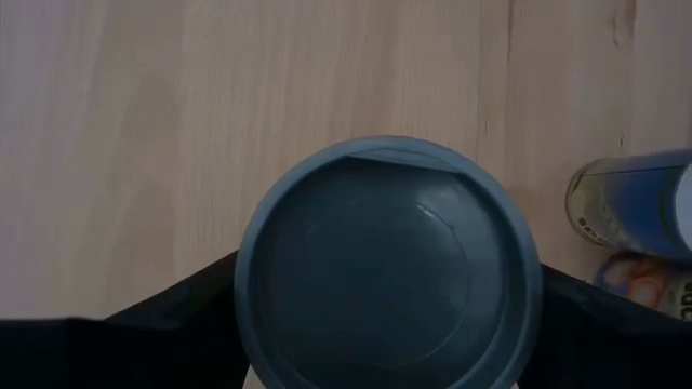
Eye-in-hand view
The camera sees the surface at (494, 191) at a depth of 3.0 inches.
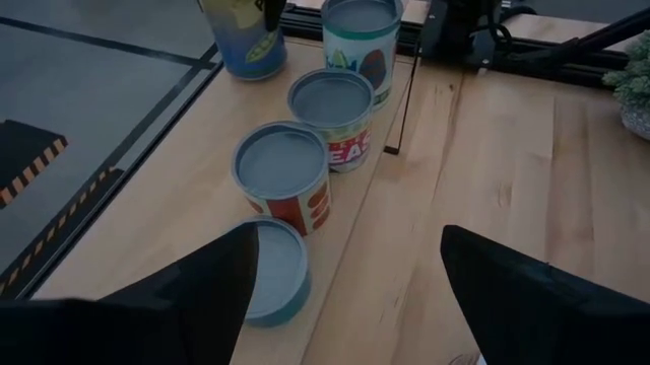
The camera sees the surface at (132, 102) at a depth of 75.3 inches.
